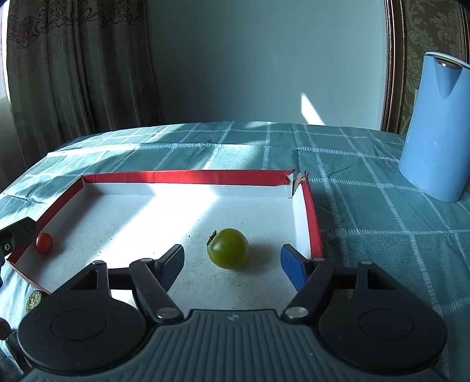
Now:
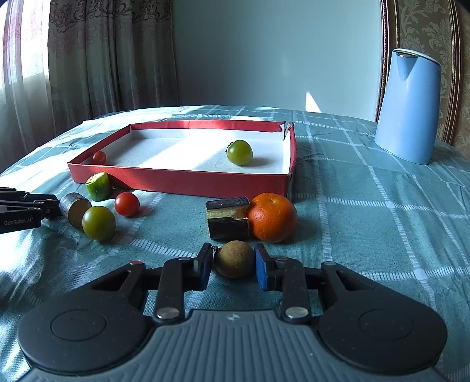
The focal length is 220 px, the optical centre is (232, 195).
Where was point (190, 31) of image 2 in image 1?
[166, 31]
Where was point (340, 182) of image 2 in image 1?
hidden
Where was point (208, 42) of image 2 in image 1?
[187, 42]
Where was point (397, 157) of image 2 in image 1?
[430, 197]
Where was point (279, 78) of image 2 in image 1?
[270, 79]
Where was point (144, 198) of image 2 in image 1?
hidden
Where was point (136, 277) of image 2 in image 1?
on the gripper
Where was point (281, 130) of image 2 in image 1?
[289, 182]
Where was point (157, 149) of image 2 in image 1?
[114, 223]
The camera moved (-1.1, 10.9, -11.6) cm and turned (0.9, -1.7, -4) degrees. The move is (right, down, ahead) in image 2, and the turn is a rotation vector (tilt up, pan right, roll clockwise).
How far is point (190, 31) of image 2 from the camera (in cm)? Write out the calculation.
Same point in image 1: (166, 31)
Lens distortion: too large to triangulate
Depth ≈ 109.1 cm
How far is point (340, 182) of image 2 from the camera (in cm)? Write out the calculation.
Same point in image 1: hidden, so can't triangulate
Depth ≈ 26.4 cm
